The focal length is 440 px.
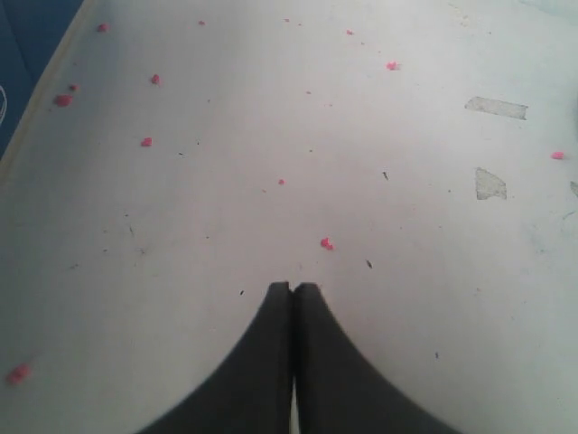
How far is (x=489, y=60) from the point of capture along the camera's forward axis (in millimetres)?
416

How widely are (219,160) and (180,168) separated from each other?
27mm

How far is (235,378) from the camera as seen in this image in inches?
2.89

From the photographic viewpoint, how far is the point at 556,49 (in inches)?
17.24

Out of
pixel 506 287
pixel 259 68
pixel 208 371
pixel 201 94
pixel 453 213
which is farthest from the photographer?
pixel 259 68

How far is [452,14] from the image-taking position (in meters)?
0.47

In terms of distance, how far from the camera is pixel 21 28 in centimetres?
29.2

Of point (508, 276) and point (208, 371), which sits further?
point (508, 276)

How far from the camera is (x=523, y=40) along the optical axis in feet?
1.46

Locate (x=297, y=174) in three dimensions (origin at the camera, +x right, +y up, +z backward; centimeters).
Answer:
(0.7, 1.5, -30.2)

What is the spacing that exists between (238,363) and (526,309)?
0.22 meters

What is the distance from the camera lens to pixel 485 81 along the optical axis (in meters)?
0.39

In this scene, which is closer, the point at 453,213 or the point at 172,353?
the point at 172,353

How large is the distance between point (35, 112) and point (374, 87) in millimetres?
260

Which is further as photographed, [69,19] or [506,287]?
[69,19]

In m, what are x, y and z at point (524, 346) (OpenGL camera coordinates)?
(0.124, -0.078, -0.235)

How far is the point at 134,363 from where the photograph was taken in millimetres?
211

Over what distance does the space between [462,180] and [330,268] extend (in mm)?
125

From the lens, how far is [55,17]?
0.34m

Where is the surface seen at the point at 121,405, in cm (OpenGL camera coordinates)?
(-7.3, -9.2, -19.9)

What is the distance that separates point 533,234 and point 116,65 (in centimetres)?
33.2

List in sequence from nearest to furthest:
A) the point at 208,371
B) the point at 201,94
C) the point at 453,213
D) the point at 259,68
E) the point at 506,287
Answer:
the point at 208,371
the point at 506,287
the point at 453,213
the point at 201,94
the point at 259,68

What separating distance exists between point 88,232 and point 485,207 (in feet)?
0.82
